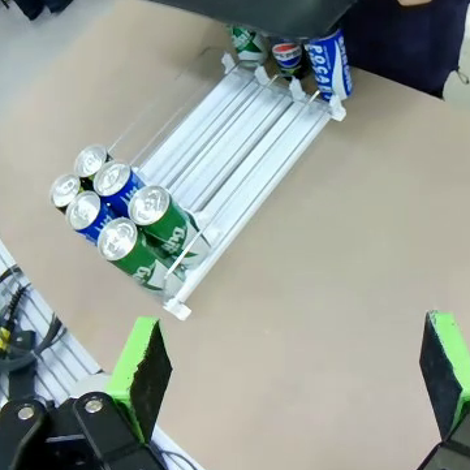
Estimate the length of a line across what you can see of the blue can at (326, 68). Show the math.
Actual size ≈ 4.9 cm
Endpoints: (314, 72), (347, 62)
Size in the image = √((347 − 314)² + (72 − 62)²) = 34 px
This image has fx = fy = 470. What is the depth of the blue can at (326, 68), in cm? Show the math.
Depth = focal length × actual size / size in the image = 470 × 4.9 / 34 = 67.7 cm
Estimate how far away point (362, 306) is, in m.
0.544
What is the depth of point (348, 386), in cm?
49.6
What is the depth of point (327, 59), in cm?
64.6
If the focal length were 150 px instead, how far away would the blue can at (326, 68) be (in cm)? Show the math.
Depth = focal length × actual size / size in the image = 150 × 4.9 / 34 = 21.6 cm
